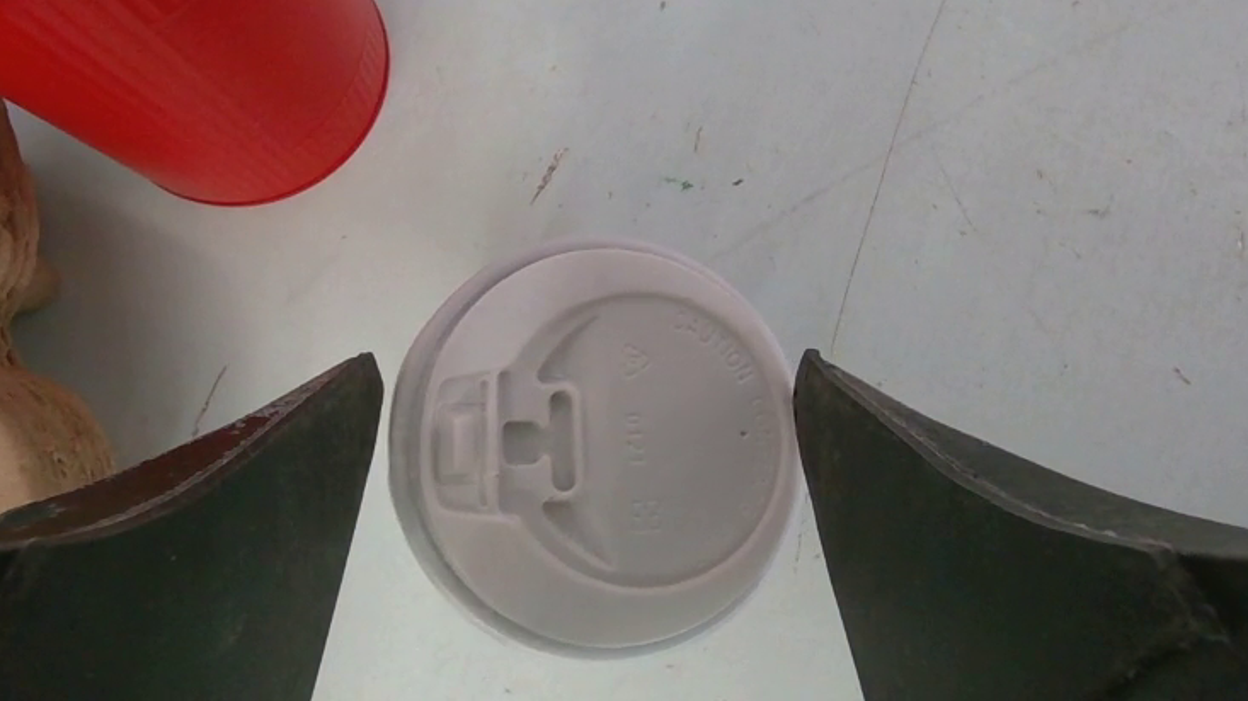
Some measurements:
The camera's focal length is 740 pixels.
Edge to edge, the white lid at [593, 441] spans 8.0 centimetres.
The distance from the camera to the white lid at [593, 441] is 14.4 centimetres.
